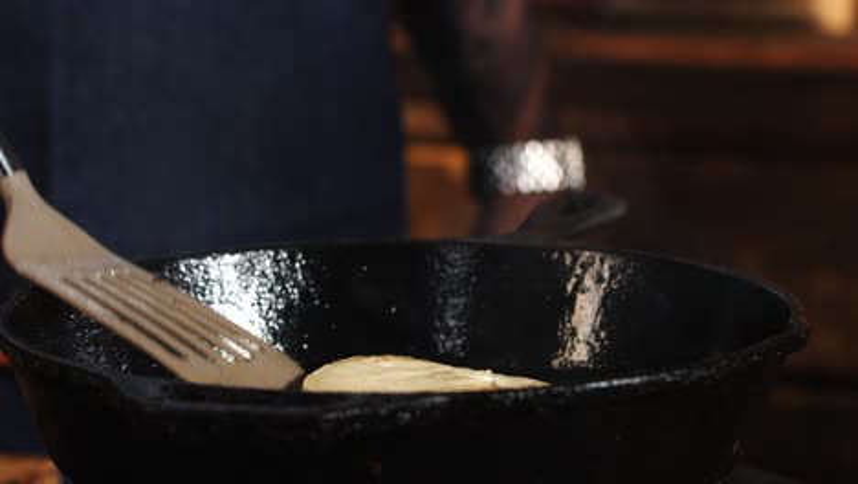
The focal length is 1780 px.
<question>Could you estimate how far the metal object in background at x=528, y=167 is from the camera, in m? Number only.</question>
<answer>1.271</answer>
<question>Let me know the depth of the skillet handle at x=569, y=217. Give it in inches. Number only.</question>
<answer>31.0</answer>
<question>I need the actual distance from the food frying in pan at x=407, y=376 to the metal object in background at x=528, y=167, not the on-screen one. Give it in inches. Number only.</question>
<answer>24.2</answer>
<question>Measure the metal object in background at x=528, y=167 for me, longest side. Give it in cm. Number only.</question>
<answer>8.1</answer>
